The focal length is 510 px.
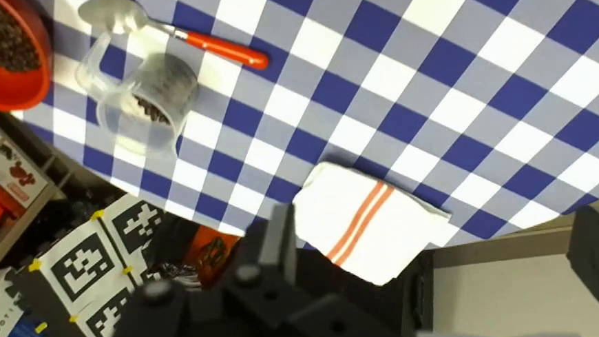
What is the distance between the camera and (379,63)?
49.5 centimetres

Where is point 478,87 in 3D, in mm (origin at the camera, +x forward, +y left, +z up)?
(485, -176, 79)

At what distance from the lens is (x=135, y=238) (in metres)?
1.809

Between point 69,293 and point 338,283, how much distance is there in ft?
2.811

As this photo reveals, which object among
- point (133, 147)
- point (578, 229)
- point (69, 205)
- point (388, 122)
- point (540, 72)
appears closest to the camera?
point (578, 229)

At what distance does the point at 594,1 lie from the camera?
1.326 feet

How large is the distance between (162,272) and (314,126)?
4.161 ft

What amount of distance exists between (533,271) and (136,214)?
1335 mm

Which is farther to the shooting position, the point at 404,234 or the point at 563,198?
the point at 404,234

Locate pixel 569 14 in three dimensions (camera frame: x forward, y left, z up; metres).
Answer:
(0.416, -0.231, 0.132)

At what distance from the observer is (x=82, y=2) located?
541mm

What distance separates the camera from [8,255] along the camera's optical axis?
5.417 feet

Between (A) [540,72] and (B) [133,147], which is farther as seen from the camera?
(B) [133,147]

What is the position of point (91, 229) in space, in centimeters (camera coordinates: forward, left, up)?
(167.2, 66.0, -19.4)

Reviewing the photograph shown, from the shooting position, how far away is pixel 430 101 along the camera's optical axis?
0.509 metres

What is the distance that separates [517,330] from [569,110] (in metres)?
1.150

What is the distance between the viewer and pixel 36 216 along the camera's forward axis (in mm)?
1790

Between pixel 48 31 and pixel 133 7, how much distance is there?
12.7cm

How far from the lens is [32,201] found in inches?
70.14

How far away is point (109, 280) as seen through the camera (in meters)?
1.753

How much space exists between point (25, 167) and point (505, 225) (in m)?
1.662

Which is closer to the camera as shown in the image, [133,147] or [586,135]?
[586,135]

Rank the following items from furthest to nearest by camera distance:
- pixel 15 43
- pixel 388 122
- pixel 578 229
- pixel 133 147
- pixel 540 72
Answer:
pixel 133 147, pixel 15 43, pixel 388 122, pixel 540 72, pixel 578 229
